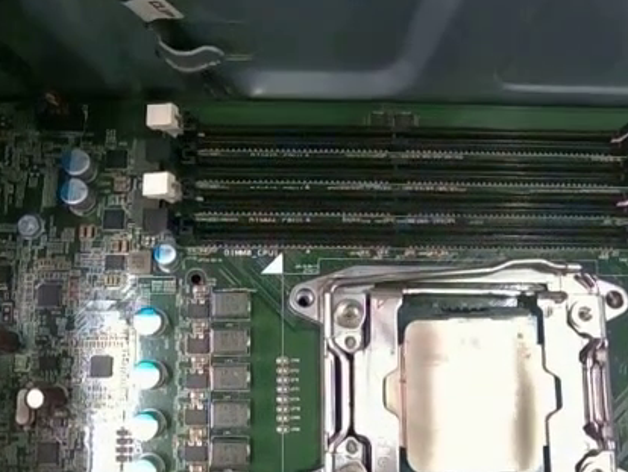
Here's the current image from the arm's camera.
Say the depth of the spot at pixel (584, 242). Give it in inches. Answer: 7.3 in
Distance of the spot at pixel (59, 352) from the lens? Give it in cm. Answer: 17.2 cm
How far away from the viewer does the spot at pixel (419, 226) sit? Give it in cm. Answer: 18.6 cm
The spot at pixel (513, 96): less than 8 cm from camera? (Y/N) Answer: N
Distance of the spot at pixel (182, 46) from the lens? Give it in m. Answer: 0.170 m
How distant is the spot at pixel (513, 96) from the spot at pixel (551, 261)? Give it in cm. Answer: 5.4 cm
